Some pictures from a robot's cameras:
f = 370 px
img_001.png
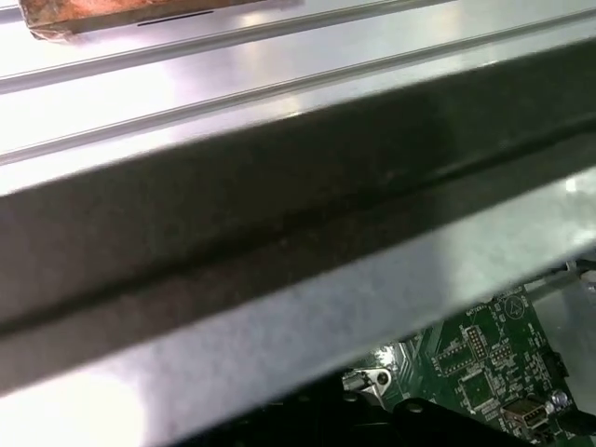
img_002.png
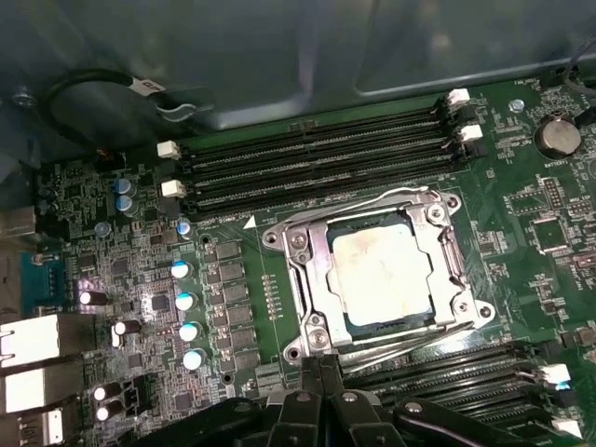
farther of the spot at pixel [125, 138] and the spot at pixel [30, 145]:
spot at pixel [125, 138]
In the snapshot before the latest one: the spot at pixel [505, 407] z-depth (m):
0.186
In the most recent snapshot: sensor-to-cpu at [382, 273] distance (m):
0.174
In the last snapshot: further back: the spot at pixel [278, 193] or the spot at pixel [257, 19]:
spot at pixel [278, 193]
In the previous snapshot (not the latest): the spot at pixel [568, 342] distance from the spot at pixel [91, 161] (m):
0.287
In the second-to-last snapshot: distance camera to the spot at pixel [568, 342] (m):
0.217
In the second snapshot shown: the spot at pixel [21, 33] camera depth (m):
0.119
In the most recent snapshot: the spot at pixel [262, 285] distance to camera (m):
0.180
